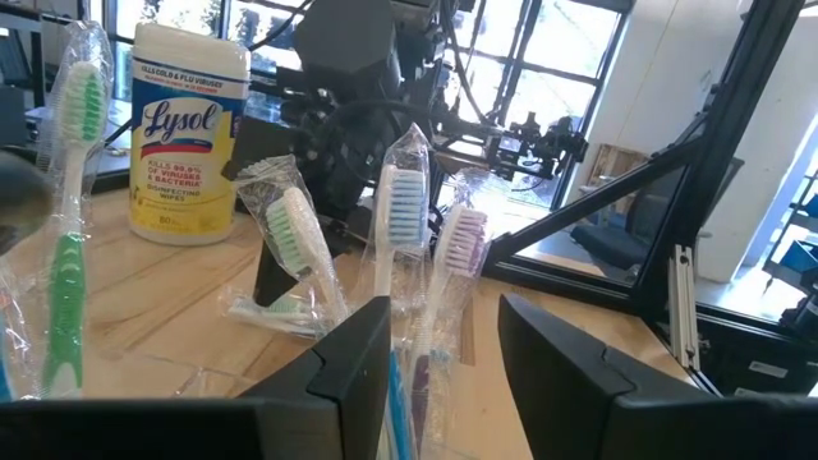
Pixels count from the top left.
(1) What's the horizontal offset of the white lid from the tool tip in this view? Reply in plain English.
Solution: Just about 21.6 centimeters left.
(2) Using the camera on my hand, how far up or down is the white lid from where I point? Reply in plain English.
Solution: Target offset 8.7 centimeters up.
